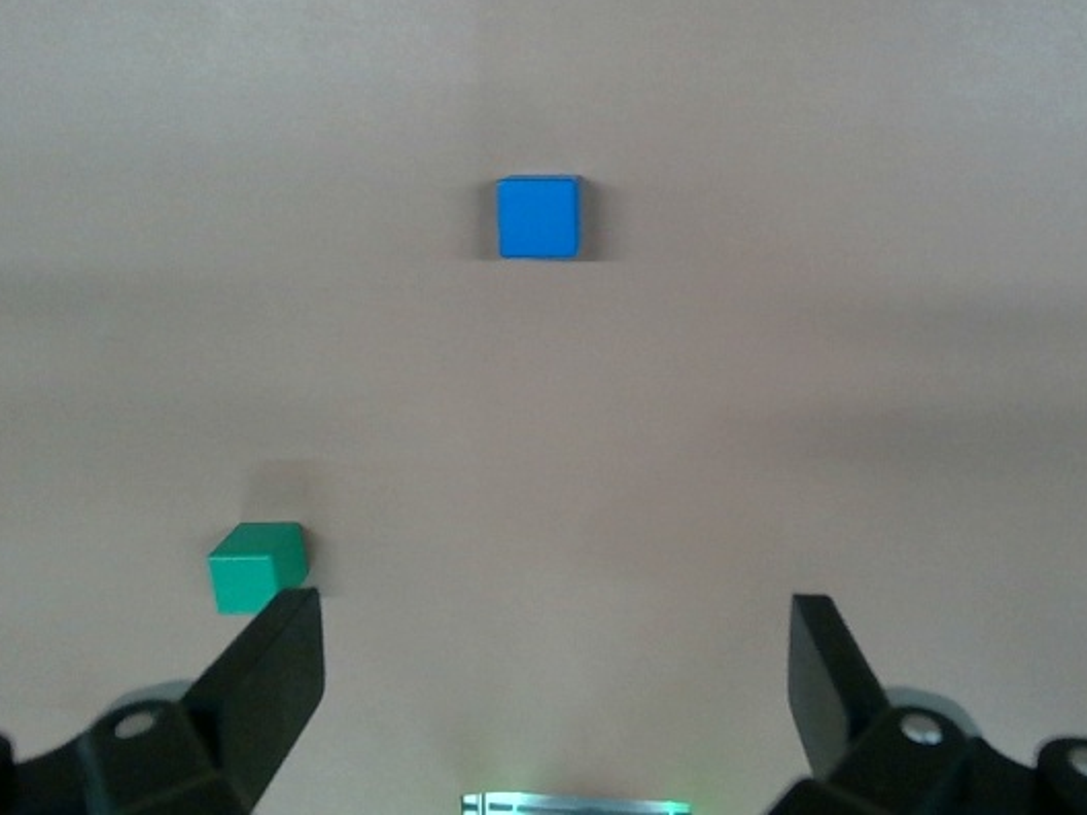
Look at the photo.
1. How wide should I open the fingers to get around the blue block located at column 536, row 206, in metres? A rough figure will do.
Close to 0.05 m.
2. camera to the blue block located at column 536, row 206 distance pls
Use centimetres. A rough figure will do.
50 cm from the camera.
